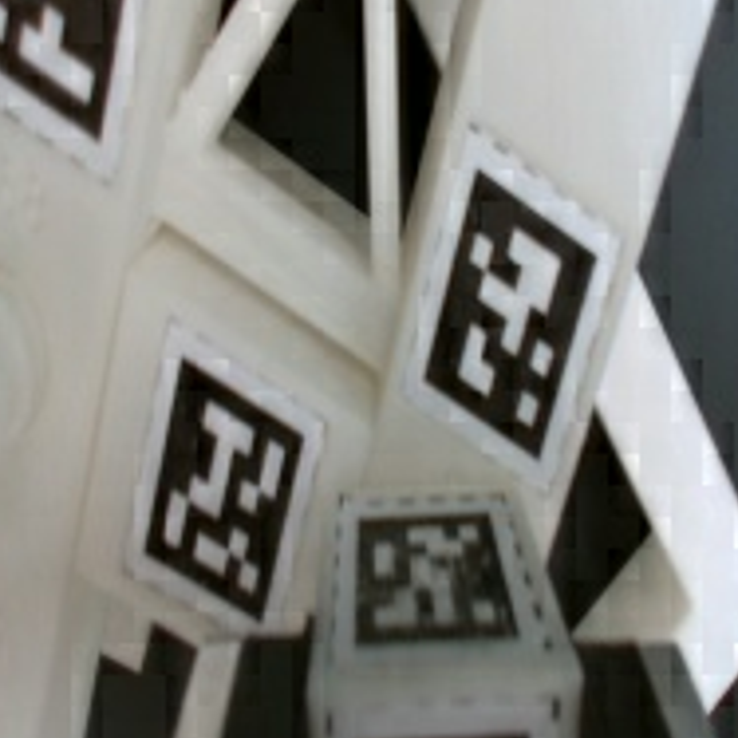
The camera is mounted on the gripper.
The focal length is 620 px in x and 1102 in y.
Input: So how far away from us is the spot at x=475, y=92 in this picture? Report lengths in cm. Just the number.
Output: 11.2
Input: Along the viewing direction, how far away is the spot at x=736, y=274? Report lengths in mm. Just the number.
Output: 191
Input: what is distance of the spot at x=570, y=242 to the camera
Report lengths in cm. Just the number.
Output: 11.6
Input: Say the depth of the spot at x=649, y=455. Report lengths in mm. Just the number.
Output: 170
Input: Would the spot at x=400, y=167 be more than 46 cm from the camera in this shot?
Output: nope
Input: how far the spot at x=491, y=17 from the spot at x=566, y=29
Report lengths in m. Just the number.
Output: 0.014
